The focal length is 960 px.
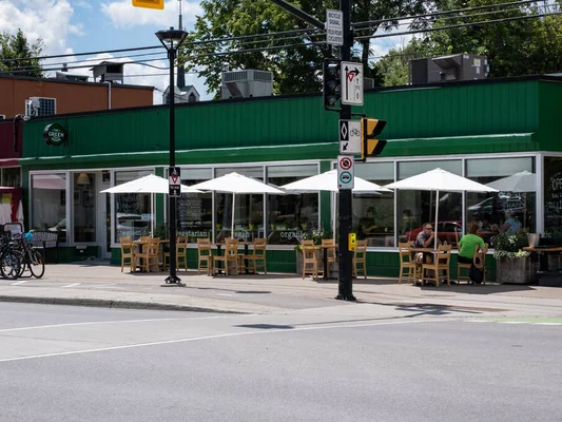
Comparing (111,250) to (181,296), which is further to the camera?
(111,250)

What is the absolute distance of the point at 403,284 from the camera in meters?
22.3

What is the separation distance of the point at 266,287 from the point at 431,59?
30.0ft

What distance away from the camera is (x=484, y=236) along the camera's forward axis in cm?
2254

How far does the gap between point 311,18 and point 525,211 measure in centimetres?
718

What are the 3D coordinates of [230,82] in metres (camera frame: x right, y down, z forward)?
(-1.58, -4.00, 29.89)

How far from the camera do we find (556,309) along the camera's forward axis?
17293 millimetres

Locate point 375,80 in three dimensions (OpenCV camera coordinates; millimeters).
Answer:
(5487, -7529, 55212)

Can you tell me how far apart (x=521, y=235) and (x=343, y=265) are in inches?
202

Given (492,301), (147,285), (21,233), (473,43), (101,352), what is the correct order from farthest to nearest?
(473,43)
(21,233)
(147,285)
(492,301)
(101,352)

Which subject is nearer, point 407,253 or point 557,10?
point 407,253

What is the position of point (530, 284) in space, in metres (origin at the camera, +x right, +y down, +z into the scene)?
(5.65, 1.66, 21.55)

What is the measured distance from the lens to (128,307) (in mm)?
18506

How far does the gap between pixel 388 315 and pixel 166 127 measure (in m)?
13.6

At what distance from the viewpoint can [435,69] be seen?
2683cm

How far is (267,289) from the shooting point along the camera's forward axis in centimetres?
2092

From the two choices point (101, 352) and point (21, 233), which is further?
point (21, 233)

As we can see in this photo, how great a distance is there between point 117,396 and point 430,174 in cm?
1361

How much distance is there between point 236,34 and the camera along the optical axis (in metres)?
50.0

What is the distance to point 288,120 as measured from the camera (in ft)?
84.8

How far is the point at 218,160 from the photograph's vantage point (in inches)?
1060

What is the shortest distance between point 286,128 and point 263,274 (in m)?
4.01

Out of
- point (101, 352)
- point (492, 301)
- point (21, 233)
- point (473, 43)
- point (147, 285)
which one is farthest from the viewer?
point (473, 43)
